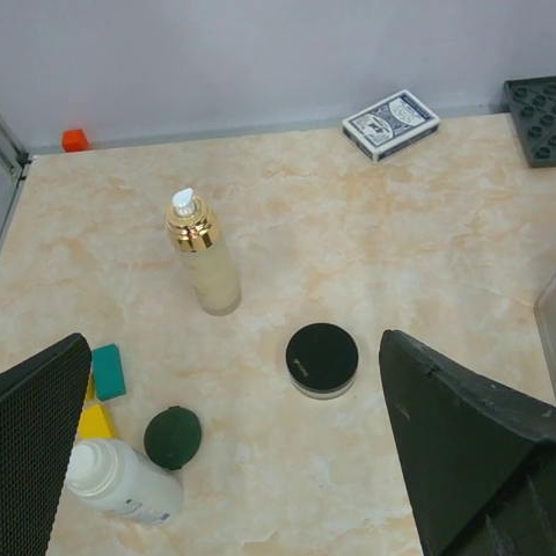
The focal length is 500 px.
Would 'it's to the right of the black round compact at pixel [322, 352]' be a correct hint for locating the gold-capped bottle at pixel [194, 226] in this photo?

no

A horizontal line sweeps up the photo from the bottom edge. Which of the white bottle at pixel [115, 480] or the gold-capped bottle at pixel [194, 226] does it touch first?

the white bottle

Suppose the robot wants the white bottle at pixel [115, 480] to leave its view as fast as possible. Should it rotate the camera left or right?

right

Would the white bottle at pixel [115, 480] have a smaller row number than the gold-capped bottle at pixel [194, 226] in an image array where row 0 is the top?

no

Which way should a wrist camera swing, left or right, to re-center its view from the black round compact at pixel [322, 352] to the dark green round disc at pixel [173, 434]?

left

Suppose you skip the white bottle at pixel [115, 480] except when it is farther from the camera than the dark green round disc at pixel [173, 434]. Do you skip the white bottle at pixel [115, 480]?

yes

